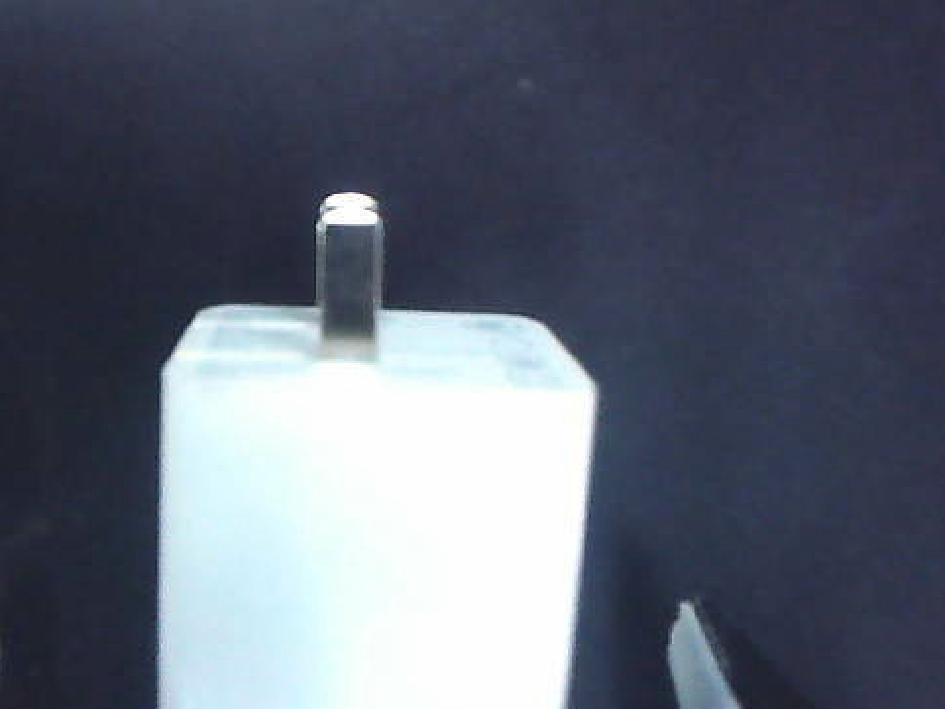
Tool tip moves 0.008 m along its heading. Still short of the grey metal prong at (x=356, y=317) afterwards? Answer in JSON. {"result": true}
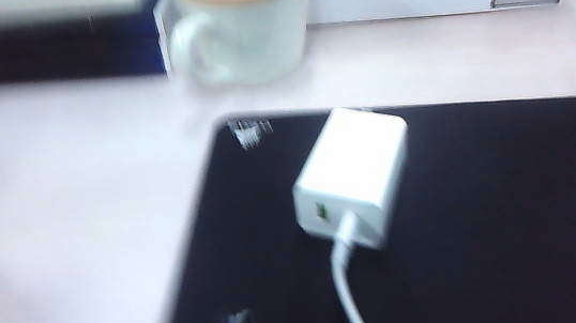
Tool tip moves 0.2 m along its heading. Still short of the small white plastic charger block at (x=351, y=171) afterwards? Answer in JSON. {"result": false}
